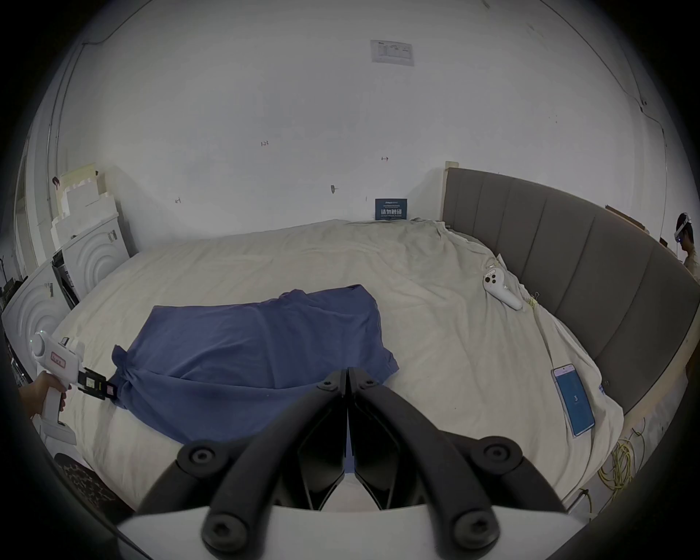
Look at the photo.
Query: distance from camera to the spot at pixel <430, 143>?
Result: 89 cm
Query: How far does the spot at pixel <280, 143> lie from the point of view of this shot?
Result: 86 cm
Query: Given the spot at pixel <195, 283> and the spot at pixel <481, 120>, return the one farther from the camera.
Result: the spot at pixel <481, 120>
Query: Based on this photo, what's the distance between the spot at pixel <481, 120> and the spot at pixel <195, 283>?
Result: 158 cm
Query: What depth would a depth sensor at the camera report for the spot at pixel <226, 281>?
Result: 56 cm
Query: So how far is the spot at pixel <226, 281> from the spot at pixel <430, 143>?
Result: 113 cm
